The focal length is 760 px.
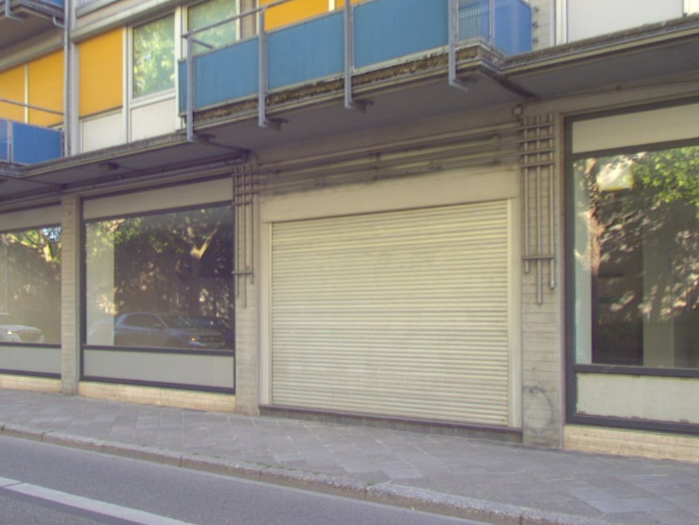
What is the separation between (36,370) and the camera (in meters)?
13.1

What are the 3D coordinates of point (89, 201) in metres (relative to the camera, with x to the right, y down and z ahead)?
(-4.36, -1.02, 12.44)

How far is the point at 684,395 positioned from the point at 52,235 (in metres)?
11.3

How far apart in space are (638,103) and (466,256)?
2.22 meters

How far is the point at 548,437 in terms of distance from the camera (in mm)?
8227

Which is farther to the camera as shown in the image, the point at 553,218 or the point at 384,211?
the point at 384,211

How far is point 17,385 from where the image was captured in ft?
43.9

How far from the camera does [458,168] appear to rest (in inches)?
353

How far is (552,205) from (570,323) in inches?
46.7

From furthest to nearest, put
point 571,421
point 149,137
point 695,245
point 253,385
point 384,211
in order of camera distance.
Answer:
point 695,245 → point 149,137 → point 253,385 → point 384,211 → point 571,421

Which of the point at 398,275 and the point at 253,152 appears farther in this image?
the point at 253,152

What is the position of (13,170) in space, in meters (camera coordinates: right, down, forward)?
(-5.46, -1.48, 11.84)

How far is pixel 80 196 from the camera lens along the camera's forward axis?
41.2 feet

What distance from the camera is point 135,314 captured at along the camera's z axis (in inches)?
740

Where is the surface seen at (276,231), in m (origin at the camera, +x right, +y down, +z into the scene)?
(-1.00, -0.41, 10.34)

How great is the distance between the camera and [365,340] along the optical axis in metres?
9.53

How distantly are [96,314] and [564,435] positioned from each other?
8.04 metres

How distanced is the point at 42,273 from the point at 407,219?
10406 millimetres

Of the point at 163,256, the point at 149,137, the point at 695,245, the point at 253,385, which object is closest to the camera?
the point at 253,385

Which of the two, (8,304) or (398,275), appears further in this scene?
(8,304)

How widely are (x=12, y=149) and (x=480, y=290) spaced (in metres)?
7.78

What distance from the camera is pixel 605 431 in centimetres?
800

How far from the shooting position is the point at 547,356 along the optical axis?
8.25 metres
